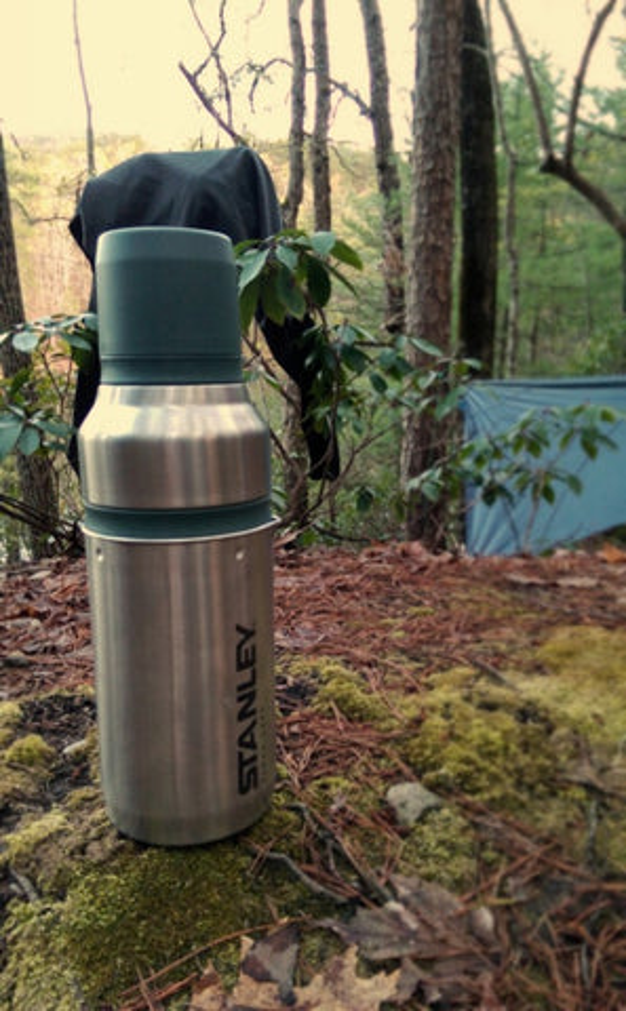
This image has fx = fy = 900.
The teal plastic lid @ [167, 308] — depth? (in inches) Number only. 16.4
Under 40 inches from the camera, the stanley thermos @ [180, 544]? Yep.
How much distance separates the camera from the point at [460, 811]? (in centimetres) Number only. 47.2
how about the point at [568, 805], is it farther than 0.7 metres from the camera Nope.
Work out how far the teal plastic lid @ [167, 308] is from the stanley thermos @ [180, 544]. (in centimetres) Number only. 11.0
